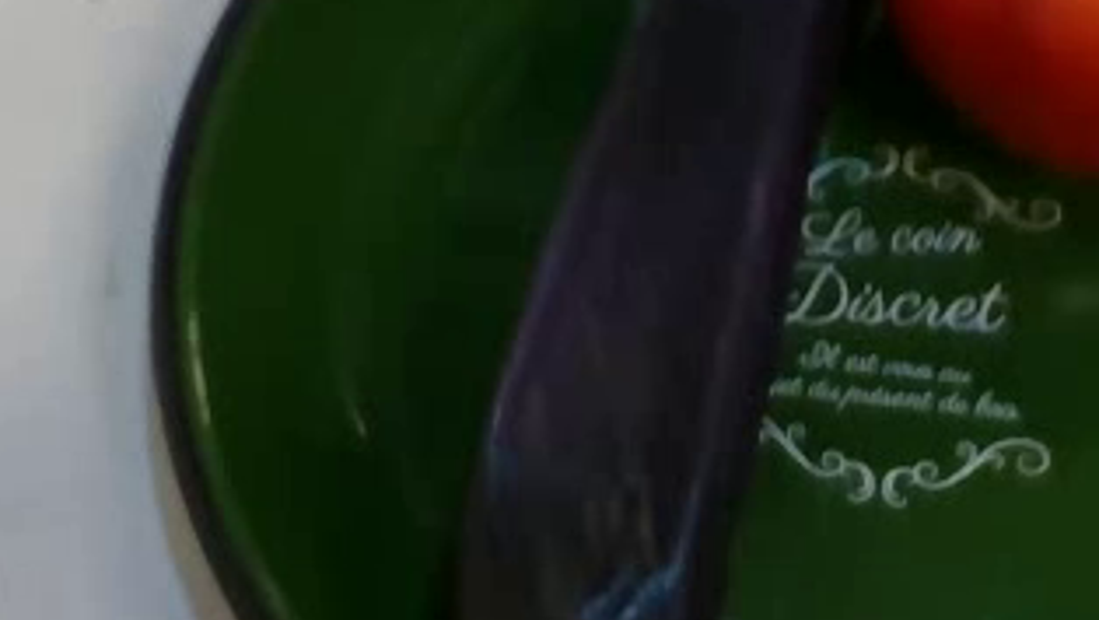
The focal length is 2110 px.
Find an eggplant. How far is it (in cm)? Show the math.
Position in the image: (631, 394)
Endpoints: (590, 135), (804, 189)
Size in pixels = sqrt((804 - 590)^2 + (189 - 135)^2) = 221 px
Physical size ≈ 3.4 cm
Depth = focal length * physical size / size in pixels = 2110 * 3.4 / 221 = 32.5 cm
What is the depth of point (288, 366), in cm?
33.5
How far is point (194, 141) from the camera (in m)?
0.336
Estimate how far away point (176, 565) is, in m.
0.339
